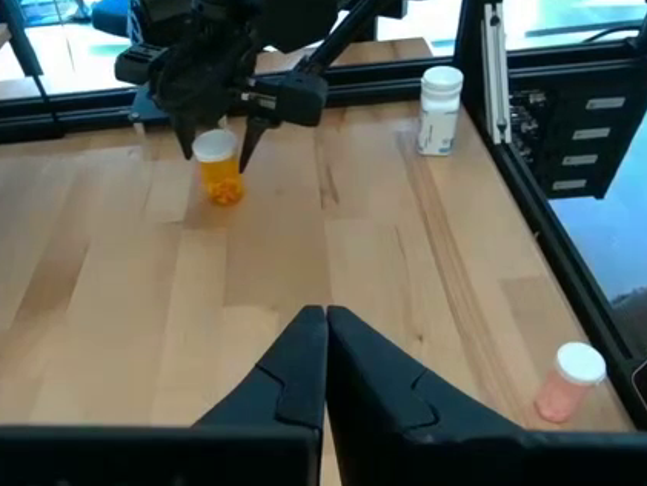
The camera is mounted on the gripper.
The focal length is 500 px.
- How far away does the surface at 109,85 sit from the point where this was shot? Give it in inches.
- I'd say 26 in.
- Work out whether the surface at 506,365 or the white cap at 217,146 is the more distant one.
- My answer is the white cap at 217,146.
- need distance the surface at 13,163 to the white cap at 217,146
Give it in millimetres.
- I get 303 mm.
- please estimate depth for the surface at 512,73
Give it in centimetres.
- That's 66 cm.
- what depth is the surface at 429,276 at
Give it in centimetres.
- Maybe 44 cm.
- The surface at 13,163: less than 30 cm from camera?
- No
